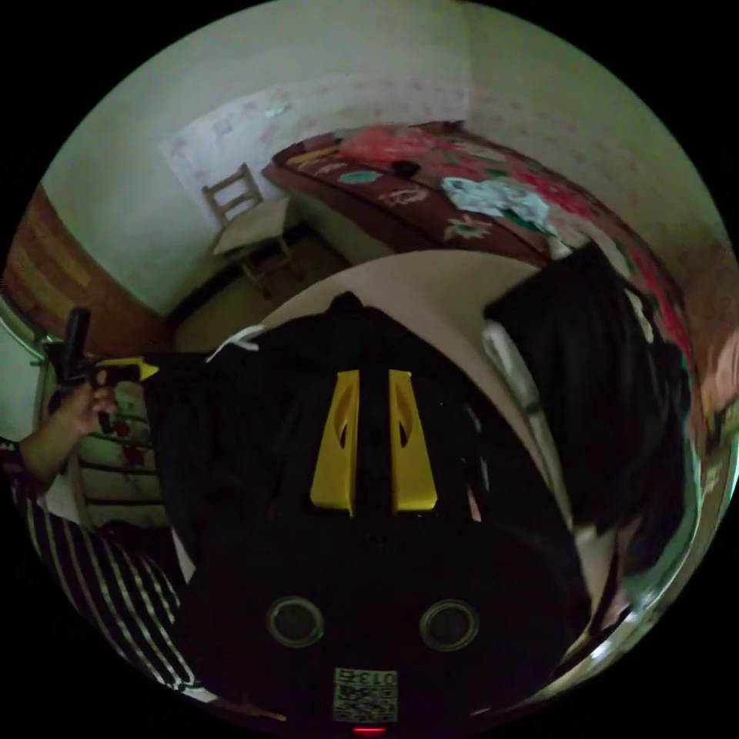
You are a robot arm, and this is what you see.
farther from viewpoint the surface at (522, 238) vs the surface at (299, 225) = The surface at (299, 225).
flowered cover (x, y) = (431, 201)
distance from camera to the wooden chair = 98.3 centimetres.
